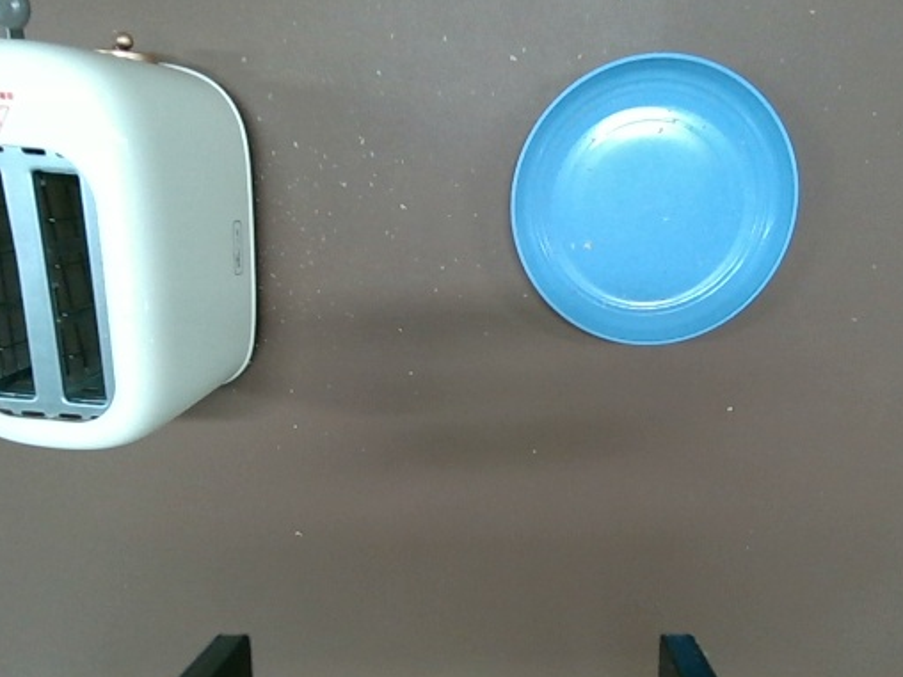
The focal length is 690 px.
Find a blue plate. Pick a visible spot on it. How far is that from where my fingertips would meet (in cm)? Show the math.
Where the fingertips would meet: at (458, 648), depth ≈ 16.4 cm
Blue plate: at (656, 196), depth ≈ 49.1 cm
Forward = object depth - fingertip depth = 49.1 - 16.4 = 32.7 cm
Right of the fingertips ≈ 12.1 cm
Down from the fingertips ≈ -19.9 cm
Straight-line distance = √(forward² + right² + down²) = √(32.7² + 12.1² + (-19.9)²) = 40.1 cm
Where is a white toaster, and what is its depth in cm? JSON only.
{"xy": [89, 240], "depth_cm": 36.2}
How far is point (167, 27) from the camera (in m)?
0.47
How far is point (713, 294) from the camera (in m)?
0.51
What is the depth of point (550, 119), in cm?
46.7
